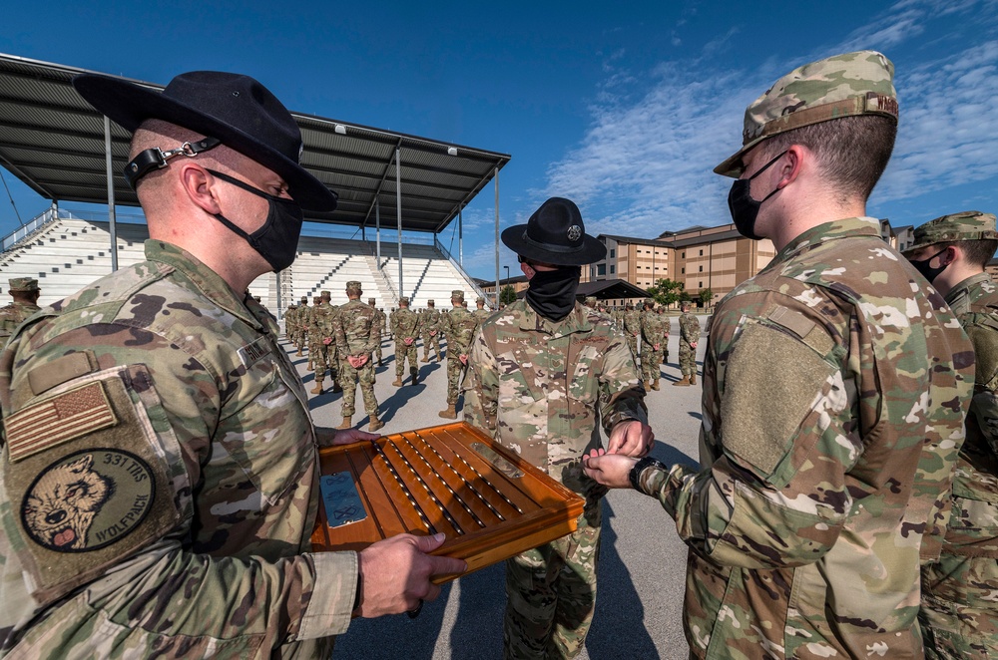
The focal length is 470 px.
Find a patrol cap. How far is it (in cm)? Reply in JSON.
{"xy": [817, 99], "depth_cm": 63.7}
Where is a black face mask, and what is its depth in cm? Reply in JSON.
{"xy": [272, 228], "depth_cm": 67.2}
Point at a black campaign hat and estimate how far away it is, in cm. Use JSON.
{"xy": [219, 121], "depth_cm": 57.3}
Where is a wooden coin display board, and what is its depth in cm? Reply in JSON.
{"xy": [448, 495], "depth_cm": 72.2}
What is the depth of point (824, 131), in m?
0.641
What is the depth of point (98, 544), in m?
0.420
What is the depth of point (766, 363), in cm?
55.2
